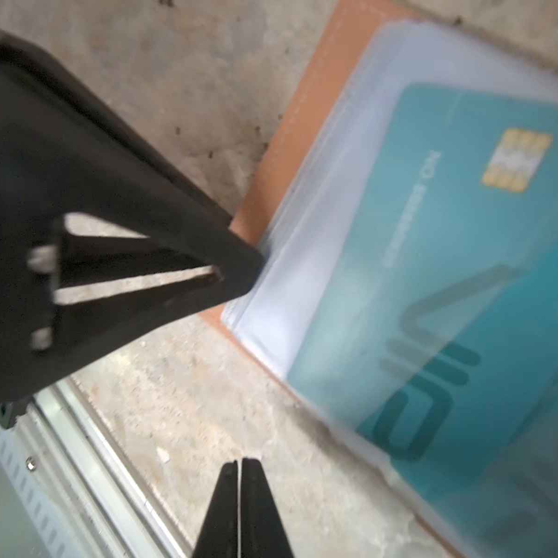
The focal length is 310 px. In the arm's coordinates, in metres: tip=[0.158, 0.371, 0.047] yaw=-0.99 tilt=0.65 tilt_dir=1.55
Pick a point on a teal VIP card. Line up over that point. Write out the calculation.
Teal VIP card: at (520, 202)
Going straight down, the gripper lands at: (284, 428)
Gap right in the picture ≈ 0.064 m
Gap up in the picture ≈ 0.073 m
Picture right, in the arm's axes = (cos(yaw), sin(yaw)) = (cos(-0.99), sin(-0.99)) = (0.549, -0.836)
Picture up, in the arm's axes = (-sin(yaw), cos(yaw)) = (0.836, 0.549)
Move = gap right × picture right + gap up × picture up = 0.064 × (0.549, -0.836) + 0.073 × (0.836, 0.549) = (0.096, -0.013) m
New position = tip + move = (0.158, 0.371) + (0.096, -0.013) = (0.254, 0.358) m
Length of the move = √(0.096² + (-0.013)²) = 0.097 m
Lined up to begin with (within 0.02 m)? 0.097 ≥ 0.02, so no
